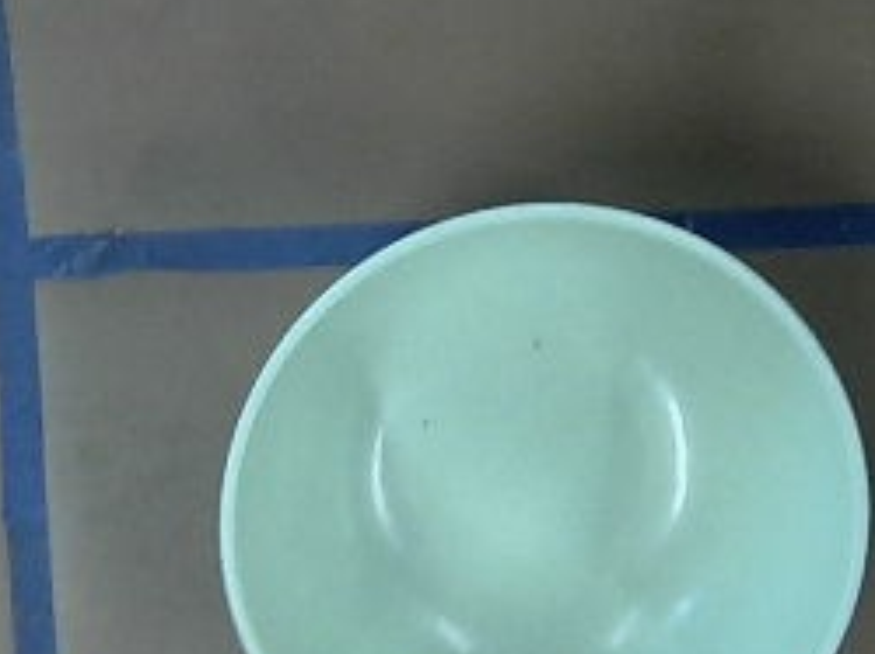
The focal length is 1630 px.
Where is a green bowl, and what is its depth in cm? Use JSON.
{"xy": [544, 512], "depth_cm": 39.2}
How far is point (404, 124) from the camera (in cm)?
38.1
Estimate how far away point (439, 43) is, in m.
0.378
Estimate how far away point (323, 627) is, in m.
0.363
